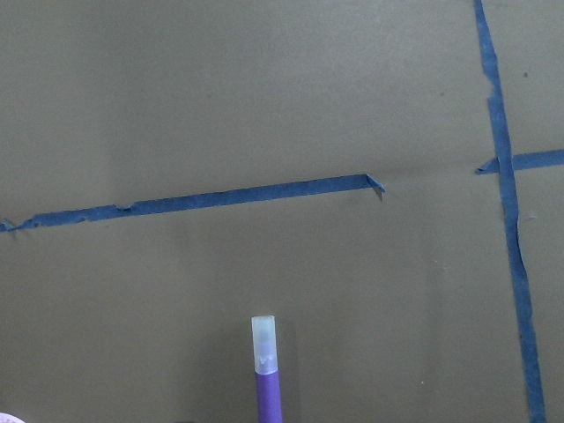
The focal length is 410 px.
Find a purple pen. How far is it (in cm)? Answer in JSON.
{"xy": [263, 323], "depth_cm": 27.3}
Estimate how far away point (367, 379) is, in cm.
27.5
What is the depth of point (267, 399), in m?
0.27
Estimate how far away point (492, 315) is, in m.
0.27
